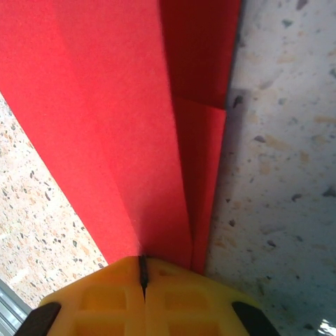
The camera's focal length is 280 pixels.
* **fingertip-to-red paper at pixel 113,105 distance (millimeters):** 57
